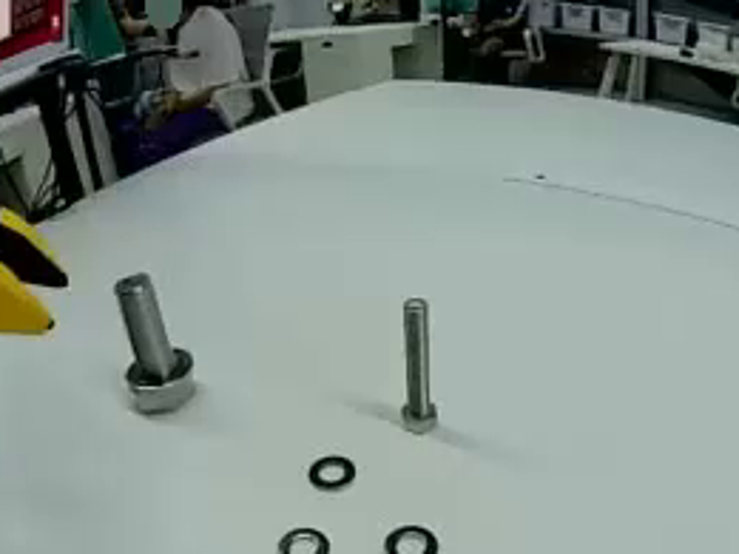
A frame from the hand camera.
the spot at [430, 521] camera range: 21 centimeters.
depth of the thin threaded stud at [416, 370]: 25 centimeters.
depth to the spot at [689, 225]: 47 centimeters.
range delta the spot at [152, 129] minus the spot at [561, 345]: 206 centimeters.
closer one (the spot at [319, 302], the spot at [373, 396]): The spot at [373, 396].
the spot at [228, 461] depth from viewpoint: 25 centimeters.
